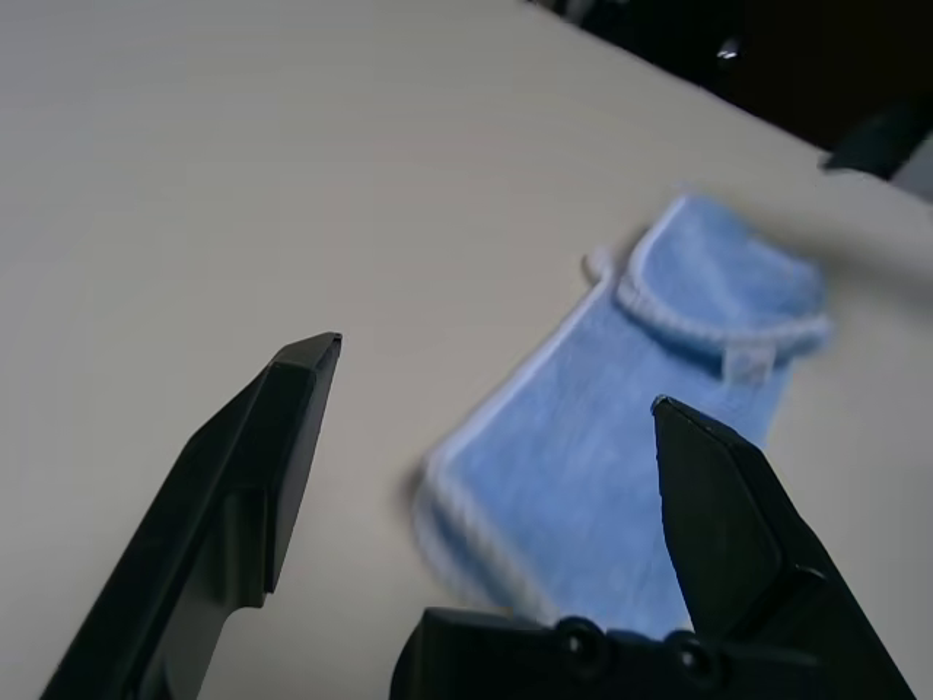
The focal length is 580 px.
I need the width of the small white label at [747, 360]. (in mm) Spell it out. Twenty-two millimetres.
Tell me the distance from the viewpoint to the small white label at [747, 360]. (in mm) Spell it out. Three hundred six millimetres.
